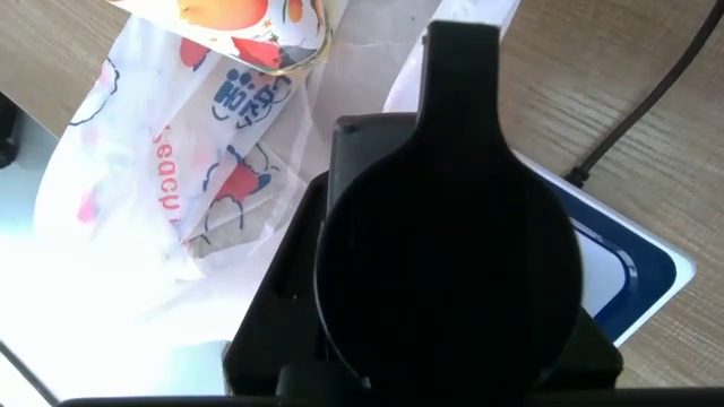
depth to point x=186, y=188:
278 millimeters.
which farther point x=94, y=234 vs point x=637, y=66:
Point x=94, y=234.
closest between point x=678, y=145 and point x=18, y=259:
Point x=678, y=145.
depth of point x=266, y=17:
192 millimeters.
